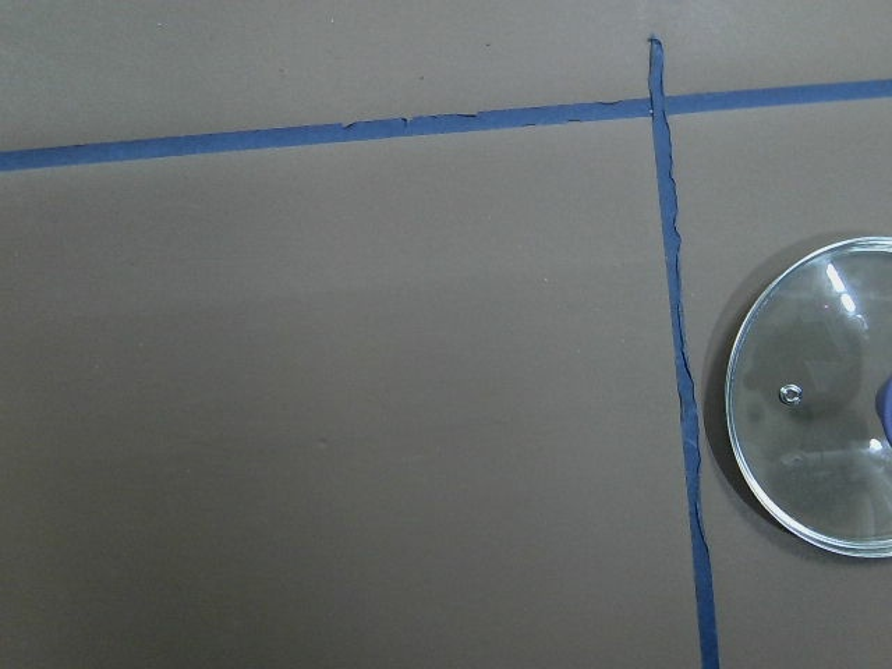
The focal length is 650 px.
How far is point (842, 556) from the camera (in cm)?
35.3
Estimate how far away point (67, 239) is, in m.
0.33
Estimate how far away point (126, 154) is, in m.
0.33
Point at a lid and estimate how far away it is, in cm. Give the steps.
Location: (810, 368)
Edge pixels: (809, 255), (809, 540)
Size in pixels = 540 - 255 = 285 px
Real size: about 15.2 cm
Depth = focal length * real size / size in pixels = 650 * 15.2 / 285 = 34.7 cm
